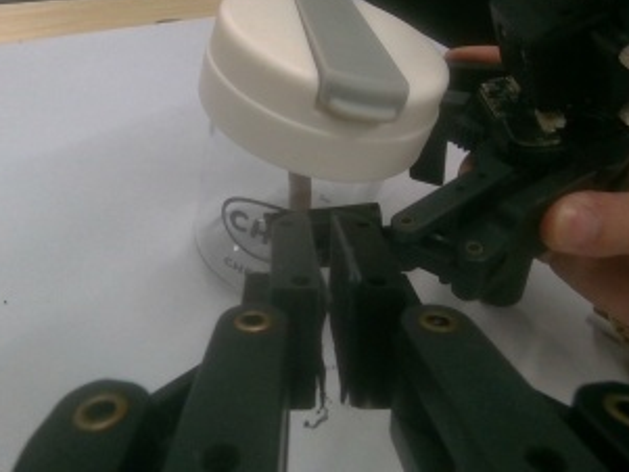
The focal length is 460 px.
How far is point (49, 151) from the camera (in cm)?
24.2
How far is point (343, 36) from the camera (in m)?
0.140
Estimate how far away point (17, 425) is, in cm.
15.0
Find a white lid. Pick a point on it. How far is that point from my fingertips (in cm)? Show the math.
Where the fingertips would meet: at (314, 251), depth ~ 11.4 cm
White lid: at (293, 122), depth ~ 12.7 cm
Ahead = object depth - fingertip depth = 12.7 - 11.4 = 1.3 cm
Right of the fingertips ~ -0.5 cm
Down from the fingertips ~ -3.5 cm
Distance = sqrt(ahead**2 + right**2 + down**2) = sqrt(1.3**2 + (-0.5)**2 + (-3.5)**2) = 3.8 cm
